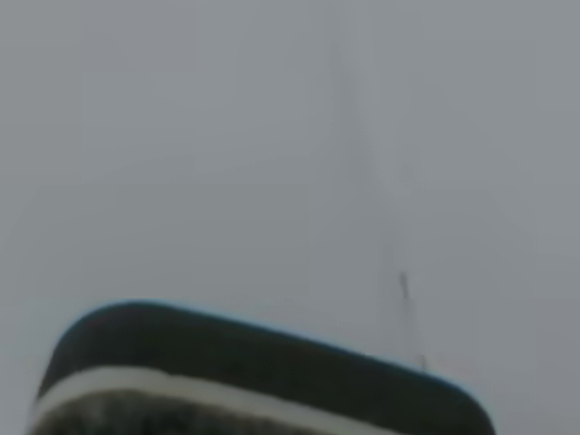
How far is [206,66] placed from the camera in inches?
15.40

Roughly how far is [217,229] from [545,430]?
0.16 metres

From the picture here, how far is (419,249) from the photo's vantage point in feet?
1.35

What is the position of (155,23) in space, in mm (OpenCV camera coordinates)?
(-49, -69, 387)

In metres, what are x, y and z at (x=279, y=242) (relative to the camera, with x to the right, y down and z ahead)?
(-0.004, 0.010, 0.426)

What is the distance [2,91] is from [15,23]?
0.03 m

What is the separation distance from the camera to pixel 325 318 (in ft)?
1.45

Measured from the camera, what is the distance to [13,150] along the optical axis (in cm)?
43.2

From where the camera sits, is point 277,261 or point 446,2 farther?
point 277,261

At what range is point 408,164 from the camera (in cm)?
39.4

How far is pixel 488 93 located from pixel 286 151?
7.6 cm

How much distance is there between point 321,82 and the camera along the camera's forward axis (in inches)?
15.12

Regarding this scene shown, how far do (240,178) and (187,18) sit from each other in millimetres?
66

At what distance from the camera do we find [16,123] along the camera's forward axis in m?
0.42

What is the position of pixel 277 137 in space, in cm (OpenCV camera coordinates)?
(-0.5, -3.0, 40.0)

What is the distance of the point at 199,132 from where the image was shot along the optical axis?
407 mm

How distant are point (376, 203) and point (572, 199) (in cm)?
6.8

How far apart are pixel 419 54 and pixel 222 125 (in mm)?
78

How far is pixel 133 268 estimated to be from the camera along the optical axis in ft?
1.48

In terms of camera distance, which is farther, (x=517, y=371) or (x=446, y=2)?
(x=517, y=371)
